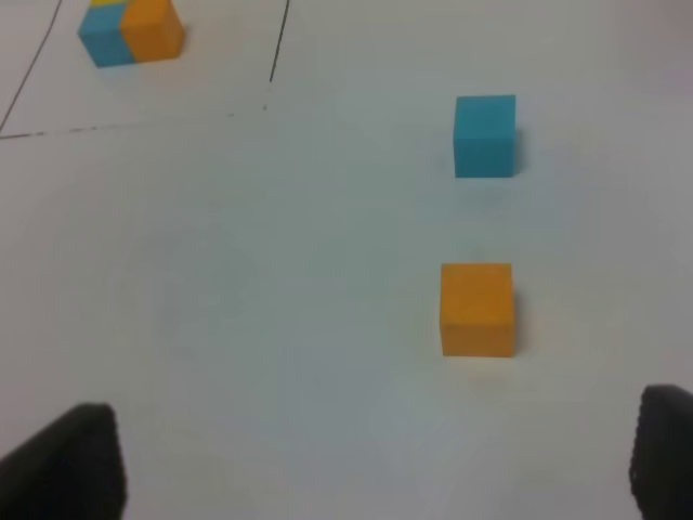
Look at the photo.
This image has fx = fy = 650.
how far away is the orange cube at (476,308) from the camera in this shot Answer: It's 36.0 centimeters away.
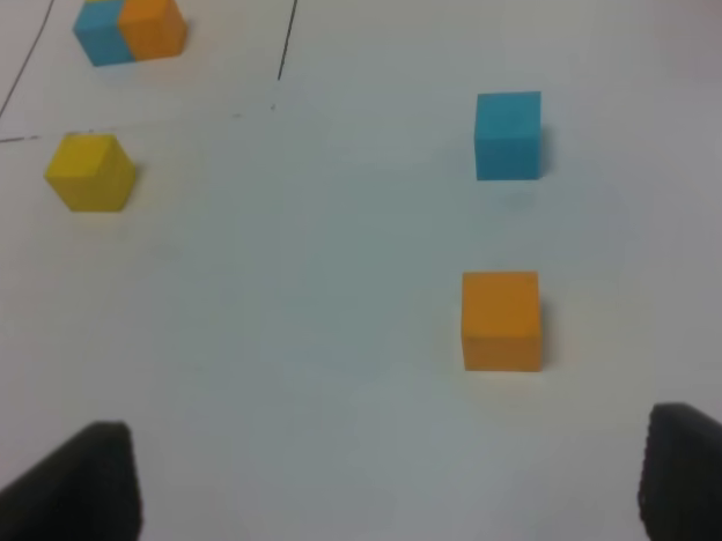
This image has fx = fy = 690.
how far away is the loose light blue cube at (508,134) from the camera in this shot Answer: It's 43.5 centimeters away.
